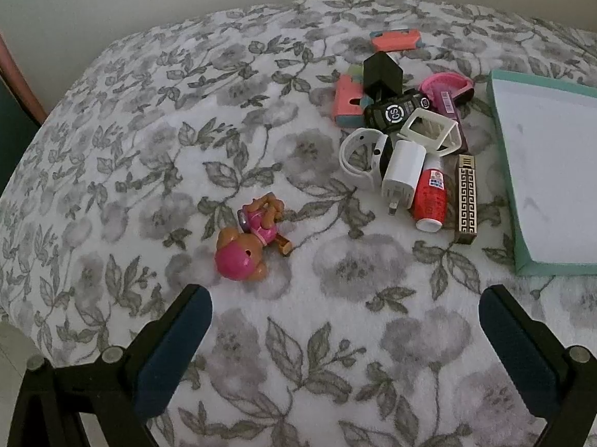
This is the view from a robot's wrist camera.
Q: What's the actual width across the white charger at (403,171)?
A: 2.7 centimetres
Q: How far off is the floral blanket at (337,378) from the white charger at (403,171)?
A: 16.7 centimetres
Q: What's the biggest dimension of the white charger at (403,171)?
A: 6.2 centimetres
Q: Where along the depth axis is the floral blanket at (337,378), counting from the camera?
A: 20.5 centimetres
